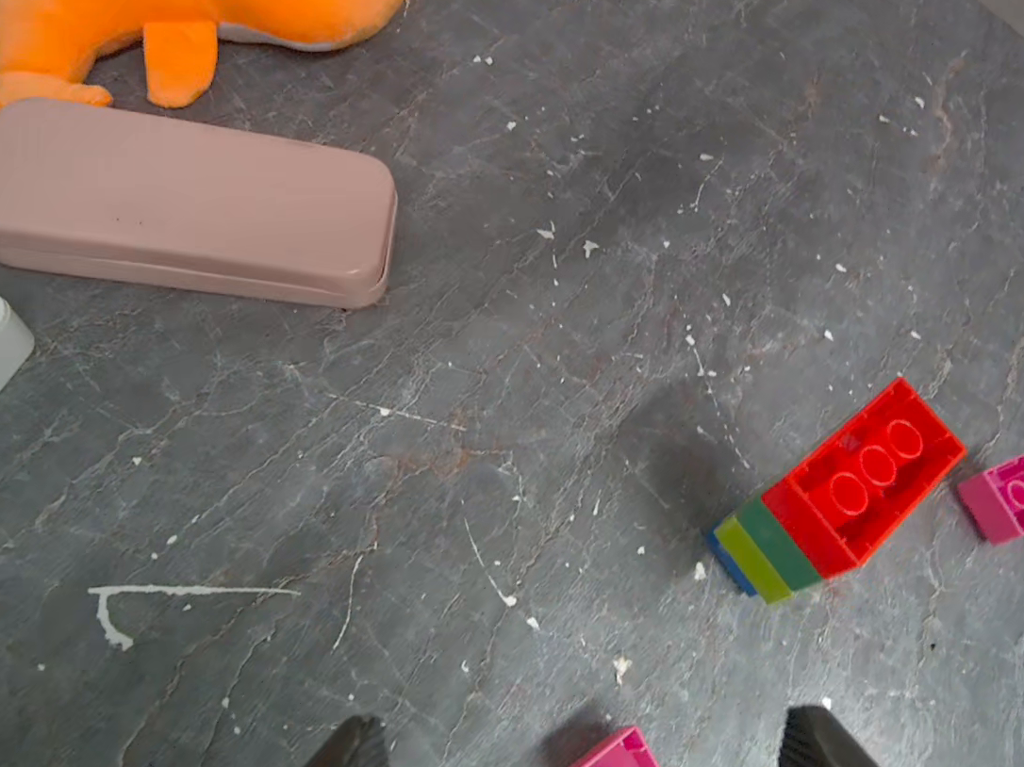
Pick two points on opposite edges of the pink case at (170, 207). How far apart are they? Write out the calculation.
Physical size: about 7.0 cm
Edge pixels: (159, 283), (183, 120)
Size in pixels = sqrt((183 - 159)^2 + (283 - 120)^2) = 165 px
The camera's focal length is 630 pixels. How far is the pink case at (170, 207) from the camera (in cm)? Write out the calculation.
Depth = focal length * physical size / size in pixels = 630 * 7.0 / 165 = 26.7 cm
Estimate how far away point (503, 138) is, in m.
0.360
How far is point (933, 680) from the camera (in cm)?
27.8
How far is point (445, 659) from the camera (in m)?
0.237
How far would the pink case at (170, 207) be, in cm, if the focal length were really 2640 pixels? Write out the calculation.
Depth = focal length * physical size / size in pixels = 2640 * 7.0 / 165 = 112.0 cm
